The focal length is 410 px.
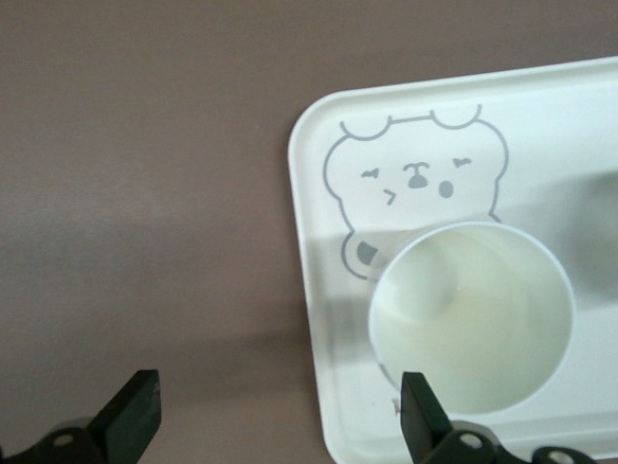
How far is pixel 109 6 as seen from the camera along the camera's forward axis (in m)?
0.23

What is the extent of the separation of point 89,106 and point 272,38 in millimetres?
111

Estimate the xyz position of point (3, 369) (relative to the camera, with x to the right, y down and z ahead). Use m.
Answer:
(-0.185, 0.083, 0.244)

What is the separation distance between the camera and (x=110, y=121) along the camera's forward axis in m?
0.23

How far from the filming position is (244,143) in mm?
234

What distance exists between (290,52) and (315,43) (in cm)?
1.5

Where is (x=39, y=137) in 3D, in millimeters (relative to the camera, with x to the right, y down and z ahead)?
(-155, -55, 234)

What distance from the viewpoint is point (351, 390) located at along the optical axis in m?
0.24

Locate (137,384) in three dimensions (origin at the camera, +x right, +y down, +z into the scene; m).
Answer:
(-0.058, 0.051, 0.136)

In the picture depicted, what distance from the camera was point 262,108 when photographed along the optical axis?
0.763 ft

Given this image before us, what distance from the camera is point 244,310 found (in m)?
0.24

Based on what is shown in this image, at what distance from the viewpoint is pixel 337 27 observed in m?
0.23

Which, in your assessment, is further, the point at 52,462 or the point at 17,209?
the point at 17,209

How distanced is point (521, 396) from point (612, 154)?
6.11 inches

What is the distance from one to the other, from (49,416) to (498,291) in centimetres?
27.6

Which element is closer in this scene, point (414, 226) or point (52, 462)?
point (52, 462)

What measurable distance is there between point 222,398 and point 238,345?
35 millimetres

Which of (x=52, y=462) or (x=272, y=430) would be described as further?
(x=272, y=430)

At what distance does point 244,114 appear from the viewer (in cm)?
23.3

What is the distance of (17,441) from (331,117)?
0.27 meters

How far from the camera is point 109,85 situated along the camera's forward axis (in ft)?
0.76
